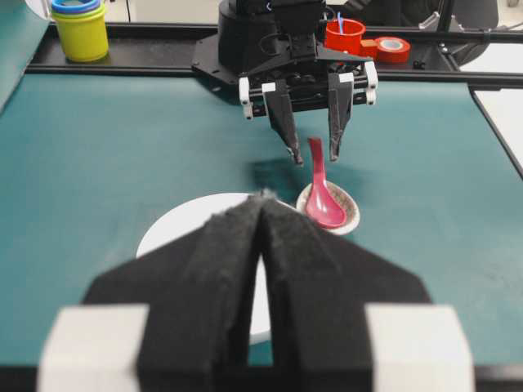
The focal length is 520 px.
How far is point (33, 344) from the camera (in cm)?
39.8
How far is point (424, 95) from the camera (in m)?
0.731
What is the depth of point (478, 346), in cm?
41.1
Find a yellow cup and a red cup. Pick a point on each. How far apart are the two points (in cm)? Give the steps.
Yellow cup: at (82, 33), depth ≈ 74.9 cm
Red cup: at (345, 34), depth ≈ 76.9 cm
Difference in the image plane ≈ 38.2 cm
Depth difference = 76.9 - 74.9 = 2.0 cm
Straight-line distance = √(difference in the image plane² + depth difference²) = √(38.2² + 2.0²) = 38.3 cm
